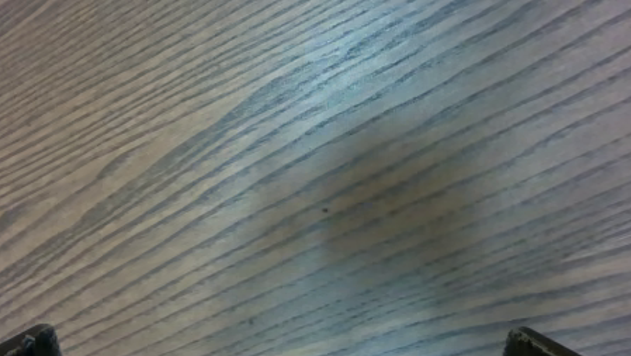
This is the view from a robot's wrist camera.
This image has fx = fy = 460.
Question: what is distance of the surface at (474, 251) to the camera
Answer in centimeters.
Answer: roughly 20.1cm

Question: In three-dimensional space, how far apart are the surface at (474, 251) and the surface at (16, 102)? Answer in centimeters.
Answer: roughly 23.5cm

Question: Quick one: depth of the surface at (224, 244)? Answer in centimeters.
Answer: roughly 21.6cm

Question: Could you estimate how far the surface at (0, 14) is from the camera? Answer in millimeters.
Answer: roughly 221mm

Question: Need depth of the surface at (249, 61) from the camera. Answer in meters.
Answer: roughly 0.206m

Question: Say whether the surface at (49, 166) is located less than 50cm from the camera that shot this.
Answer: yes

